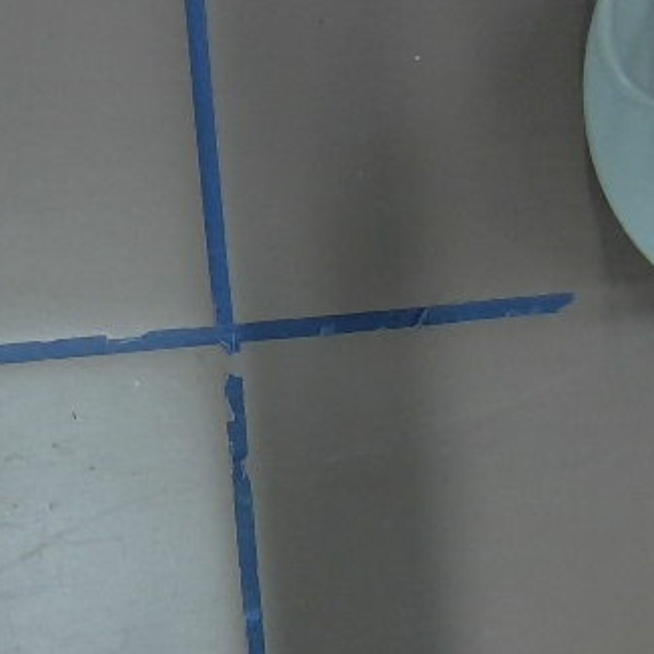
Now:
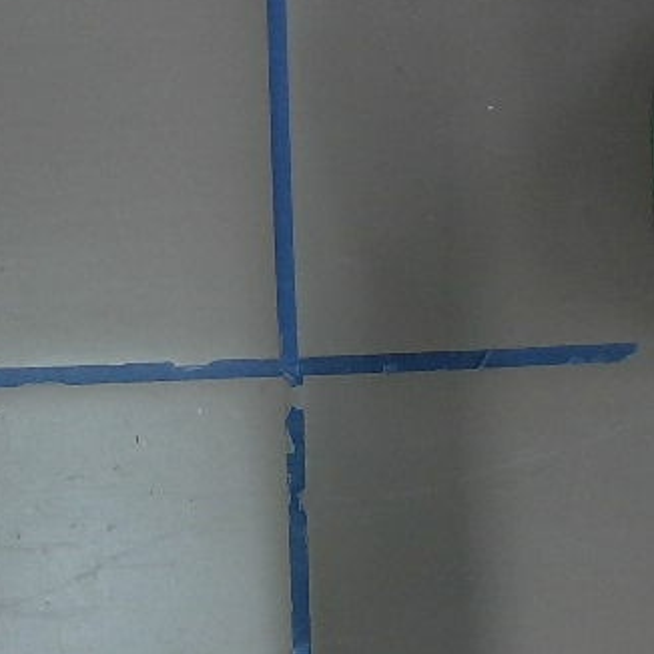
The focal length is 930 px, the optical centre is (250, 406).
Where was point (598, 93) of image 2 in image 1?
[526, 38]
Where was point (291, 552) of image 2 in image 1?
[238, 520]
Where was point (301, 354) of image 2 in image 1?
[237, 320]
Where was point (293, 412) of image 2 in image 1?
[232, 379]
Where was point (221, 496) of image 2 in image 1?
[164, 468]
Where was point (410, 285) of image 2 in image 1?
[343, 245]
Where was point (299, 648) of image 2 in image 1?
[250, 613]
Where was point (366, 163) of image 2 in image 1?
[292, 121]
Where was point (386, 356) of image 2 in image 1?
[322, 318]
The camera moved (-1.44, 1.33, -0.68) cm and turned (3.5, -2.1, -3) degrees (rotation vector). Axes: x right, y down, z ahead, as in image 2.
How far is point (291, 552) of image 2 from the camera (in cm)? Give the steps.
In image 1: (238, 520)
Lens distortion: small
With the camera's turn undone = (238, 520) rotated by (-3.5, 2.1, 3) degrees = (265, 578)
Shift in x = 265 - 291 = -26 px
Pixels from centre = 265 - 250 = 15 px
Depth = (focal length * move right - pixels from centre * move ahead) / shift = (930 * (-1.44) - 15 * (-0.68)) / (-26) = (-1339.2 - (-10.2)) / (-26) = -1329 / (-26) = 51.1 cm
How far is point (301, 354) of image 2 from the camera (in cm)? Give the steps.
In image 1: (237, 320)
Lens distortion: small
With the camera's turn undone = (237, 320) rotated by (-3.5, 2.1, 3) degrees = (274, 377)
Shift in x = 274 - 301 = -27 px
Pixels from centre = 274 - 250 = 24 px
Depth = (focal length * move right - pixels from centre * move ahead) / shift = (930 * (-1.44) - 24 * (-0.68)) / (-27) = (-1339.2 - (-16.32)) / (-27) = -1322.88 / (-27) = 49.0 cm
